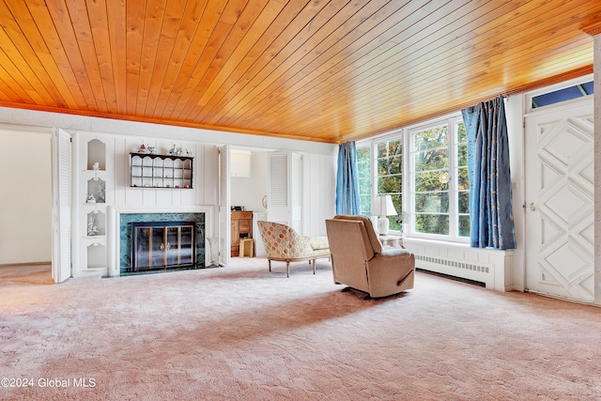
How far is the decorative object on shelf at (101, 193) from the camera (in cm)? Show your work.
Endpoints: (101, 184), (101, 203)
True size ≈ 29.5 cm
Size in the image = 203 − 184 = 19 px
Focal length ≈ 340 px
Depth = focal length × true size ÷ size in the image = 340 × 29.5 ÷ 19 = 527.9 cm
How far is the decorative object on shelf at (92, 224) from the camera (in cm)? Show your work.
Endpoints: (92, 213), (92, 235)
True size ≈ 34.9 cm
Size in the image = 235 − 213 = 22 px
Depth = focal length × true size ÷ size in the image = 340 × 34.9 ÷ 22 = 539.4 cm
